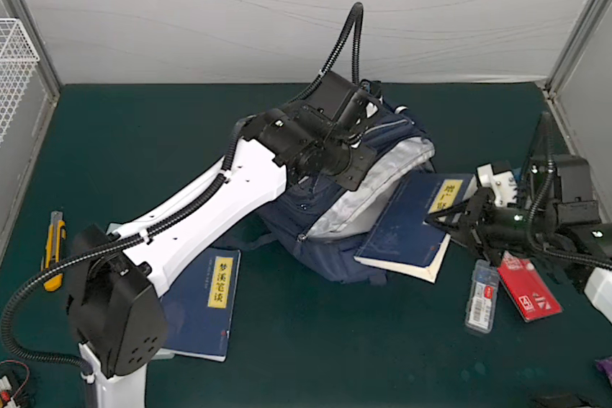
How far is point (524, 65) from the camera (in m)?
1.237
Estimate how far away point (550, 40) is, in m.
1.184
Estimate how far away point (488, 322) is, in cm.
87.3
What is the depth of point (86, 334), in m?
0.496
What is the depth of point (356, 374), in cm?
83.7
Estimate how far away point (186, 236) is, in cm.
49.0
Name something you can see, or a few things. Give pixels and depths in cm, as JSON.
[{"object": "green mat", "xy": [92, 133], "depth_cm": 115.9}]
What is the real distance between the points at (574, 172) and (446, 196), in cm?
21.5
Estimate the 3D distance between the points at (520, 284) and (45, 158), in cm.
97.0
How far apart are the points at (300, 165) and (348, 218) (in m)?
0.251
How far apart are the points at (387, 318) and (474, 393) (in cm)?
17.0
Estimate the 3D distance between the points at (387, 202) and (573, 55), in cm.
64.6
